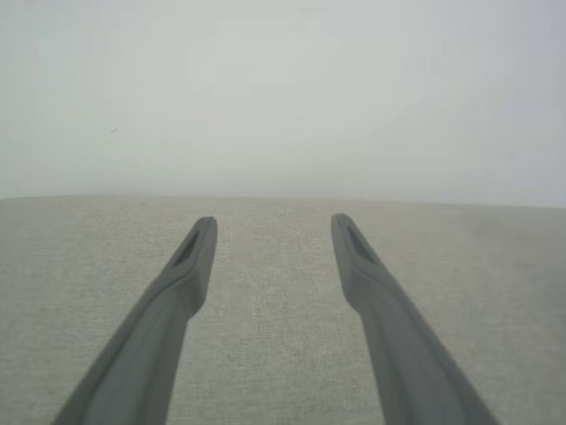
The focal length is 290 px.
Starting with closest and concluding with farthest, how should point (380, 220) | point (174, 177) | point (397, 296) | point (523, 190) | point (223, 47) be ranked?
point (397, 296) < point (380, 220) < point (223, 47) < point (174, 177) < point (523, 190)

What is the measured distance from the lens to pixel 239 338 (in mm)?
226

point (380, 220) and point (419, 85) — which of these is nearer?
point (380, 220)

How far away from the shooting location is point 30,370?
0.192m

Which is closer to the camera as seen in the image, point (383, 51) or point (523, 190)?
point (383, 51)

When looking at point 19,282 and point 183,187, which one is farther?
point 183,187

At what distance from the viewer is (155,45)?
44.9 cm

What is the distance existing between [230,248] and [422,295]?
199 mm

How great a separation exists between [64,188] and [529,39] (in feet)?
3.032

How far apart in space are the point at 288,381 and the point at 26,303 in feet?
0.731

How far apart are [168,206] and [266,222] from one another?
0.446 feet

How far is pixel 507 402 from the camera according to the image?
0.655 feet

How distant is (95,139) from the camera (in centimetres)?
52.2

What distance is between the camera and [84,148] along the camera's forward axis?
52.8cm

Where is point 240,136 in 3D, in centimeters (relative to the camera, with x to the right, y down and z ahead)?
(-8.0, -14.4, 54.0)

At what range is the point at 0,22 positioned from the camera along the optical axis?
40.8 cm

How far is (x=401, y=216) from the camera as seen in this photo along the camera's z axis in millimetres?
405

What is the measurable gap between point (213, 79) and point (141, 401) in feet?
1.671

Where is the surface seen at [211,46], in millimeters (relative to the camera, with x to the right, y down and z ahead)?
(-115, -267, 457)

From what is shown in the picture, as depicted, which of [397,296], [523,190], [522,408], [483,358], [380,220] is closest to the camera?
[397,296]

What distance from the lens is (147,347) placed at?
6.2cm

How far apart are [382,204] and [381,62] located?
25.6 centimetres

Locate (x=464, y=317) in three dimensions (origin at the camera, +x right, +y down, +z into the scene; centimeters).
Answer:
(16.4, 9.5, 25.9)
